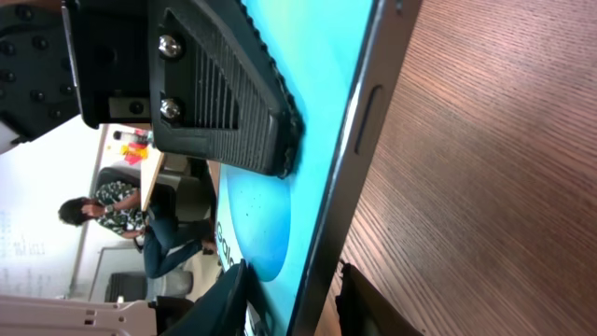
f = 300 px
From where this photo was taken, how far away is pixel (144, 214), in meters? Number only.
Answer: 2.234
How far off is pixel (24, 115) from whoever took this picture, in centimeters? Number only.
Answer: 16.1
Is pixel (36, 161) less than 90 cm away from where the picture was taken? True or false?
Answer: false
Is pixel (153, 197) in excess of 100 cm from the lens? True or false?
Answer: true
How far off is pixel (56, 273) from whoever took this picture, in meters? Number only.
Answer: 2.569
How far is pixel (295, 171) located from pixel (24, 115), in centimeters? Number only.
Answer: 18.0
